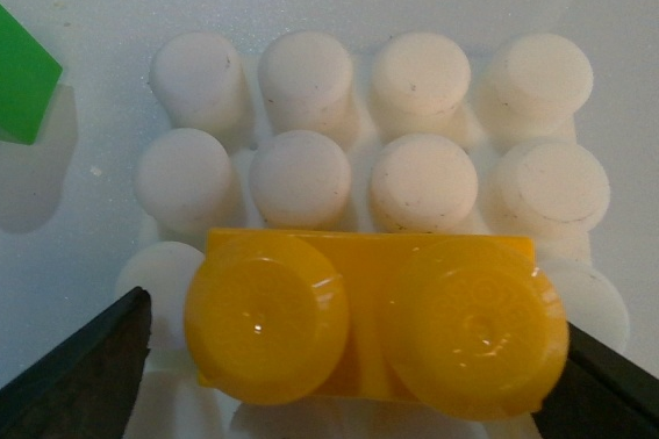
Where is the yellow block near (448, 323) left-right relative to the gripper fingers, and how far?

right: 0.6 inches

